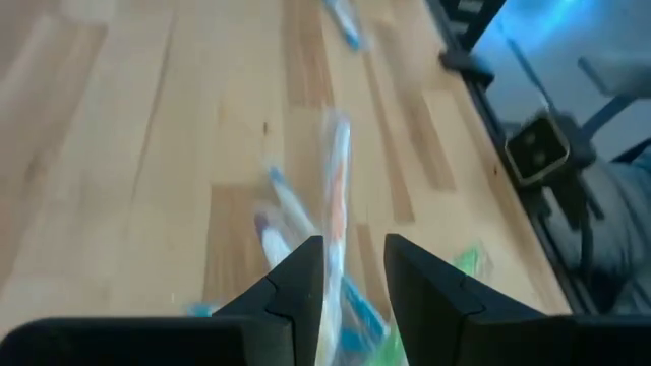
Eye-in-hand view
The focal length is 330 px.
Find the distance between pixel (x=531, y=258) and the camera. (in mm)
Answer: Pixel (x=531, y=258) sits about 232 millimeters away.
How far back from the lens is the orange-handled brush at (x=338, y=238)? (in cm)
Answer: Approximately 19.9 centimeters.
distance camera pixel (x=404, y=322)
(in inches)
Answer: Roughly 3.4 inches.
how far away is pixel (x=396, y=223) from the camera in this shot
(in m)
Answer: Close to 0.221 meters.
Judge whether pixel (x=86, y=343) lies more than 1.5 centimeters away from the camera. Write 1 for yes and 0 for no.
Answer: 1
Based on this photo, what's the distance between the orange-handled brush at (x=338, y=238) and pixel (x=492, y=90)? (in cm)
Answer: Roughly 25.0 centimeters.
